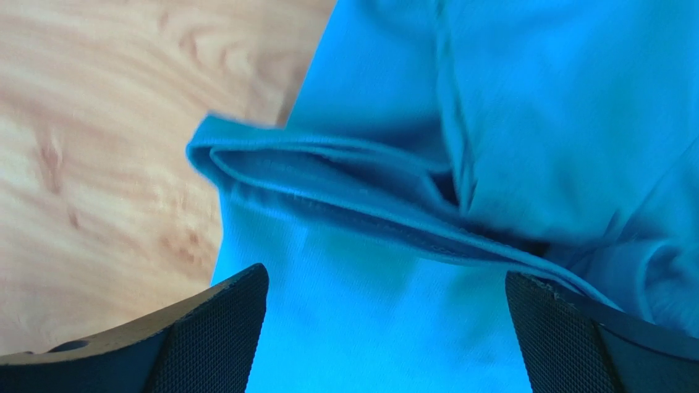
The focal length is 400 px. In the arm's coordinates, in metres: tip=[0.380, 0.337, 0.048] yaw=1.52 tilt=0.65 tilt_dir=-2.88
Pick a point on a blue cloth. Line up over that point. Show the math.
Blue cloth: pixel (570, 124)
Going straight down, the gripper lands at: (401, 247)
Gap right in the image ≈ 0.061 m
Gap up in the image ≈ 0.052 m
Image right, in the arm's axes = (cos(yaw), sin(yaw)) = (cos(1.52), sin(1.52)) = (0.051, 0.999)
Image up, in the arm's axes = (-sin(yaw), cos(yaw)) = (-0.999, 0.051)
Move = gap right · image right + gap up · image up = 0.061 · (0.051, 0.999) + 0.052 · (-0.999, 0.051) = (-0.049, 0.064) m
Target = tip + move = (0.380, 0.337) + (-0.049, 0.064) = (0.331, 0.401) m
Distance to move = √((-0.049)² + 0.064²) = 0.081 m
Lined up already (within 0.02 m)? 0.081 ≥ 0.02, so no
